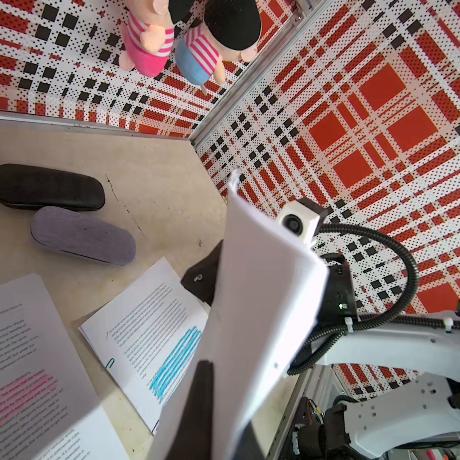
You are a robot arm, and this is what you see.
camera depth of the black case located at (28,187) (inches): 15
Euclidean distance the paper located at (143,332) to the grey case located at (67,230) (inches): 8
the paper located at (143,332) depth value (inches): 17
